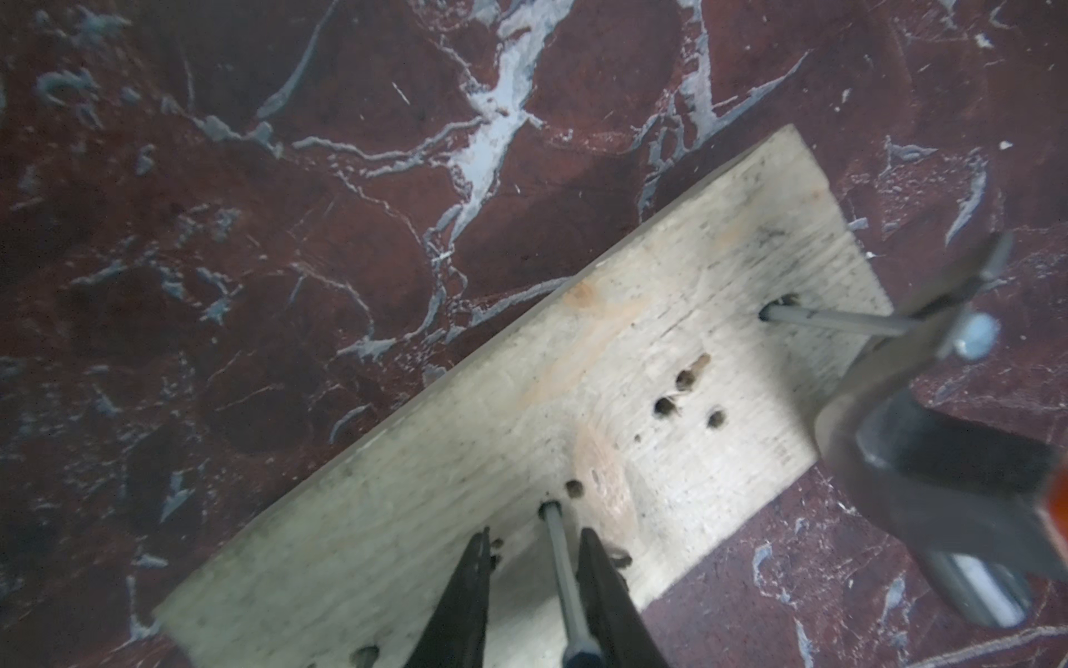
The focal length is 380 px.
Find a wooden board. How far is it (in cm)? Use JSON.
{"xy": [328, 578], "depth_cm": 9.3}
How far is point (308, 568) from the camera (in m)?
0.092
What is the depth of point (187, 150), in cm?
12.3
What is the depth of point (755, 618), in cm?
15.0
